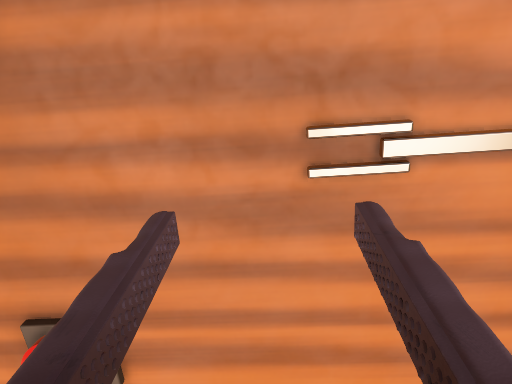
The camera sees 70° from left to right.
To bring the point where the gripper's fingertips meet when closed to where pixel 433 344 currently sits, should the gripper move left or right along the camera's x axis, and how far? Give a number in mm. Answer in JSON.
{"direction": "right", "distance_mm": 37}

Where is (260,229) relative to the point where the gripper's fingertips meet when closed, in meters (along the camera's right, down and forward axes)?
(-0.001, 0.014, 0.110)

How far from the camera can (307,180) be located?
10.31 inches

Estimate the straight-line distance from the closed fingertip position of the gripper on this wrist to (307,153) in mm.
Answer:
102

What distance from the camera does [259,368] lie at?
1.073ft

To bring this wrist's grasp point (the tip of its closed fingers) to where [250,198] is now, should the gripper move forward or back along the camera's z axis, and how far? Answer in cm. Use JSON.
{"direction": "forward", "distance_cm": 10.1}

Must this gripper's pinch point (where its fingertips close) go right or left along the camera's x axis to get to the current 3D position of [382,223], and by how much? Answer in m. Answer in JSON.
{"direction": "right", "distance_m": 0.045}

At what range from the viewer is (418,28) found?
0.735 ft

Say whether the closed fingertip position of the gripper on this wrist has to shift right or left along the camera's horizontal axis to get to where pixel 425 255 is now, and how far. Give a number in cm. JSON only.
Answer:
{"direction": "right", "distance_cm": 5.0}

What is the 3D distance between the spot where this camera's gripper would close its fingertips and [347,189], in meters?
0.115

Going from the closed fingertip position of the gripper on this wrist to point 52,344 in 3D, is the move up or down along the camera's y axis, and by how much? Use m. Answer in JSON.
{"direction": "down", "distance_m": 0.023}

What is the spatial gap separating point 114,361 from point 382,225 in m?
0.101

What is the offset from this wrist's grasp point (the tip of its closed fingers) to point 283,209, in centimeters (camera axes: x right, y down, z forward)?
(1.6, -0.1, 10.3)

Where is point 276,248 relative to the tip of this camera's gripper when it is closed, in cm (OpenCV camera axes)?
(1.2, 3.0, 11.5)

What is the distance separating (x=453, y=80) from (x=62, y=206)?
0.290 m

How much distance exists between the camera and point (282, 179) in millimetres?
262

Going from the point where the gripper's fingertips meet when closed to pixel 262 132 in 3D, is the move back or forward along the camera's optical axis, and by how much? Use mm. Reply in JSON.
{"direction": "forward", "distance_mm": 83}

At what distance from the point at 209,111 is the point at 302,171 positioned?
0.253ft

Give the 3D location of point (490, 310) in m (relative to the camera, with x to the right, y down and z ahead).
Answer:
(0.191, 0.096, 0.296)

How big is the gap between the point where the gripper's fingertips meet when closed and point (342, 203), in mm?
116
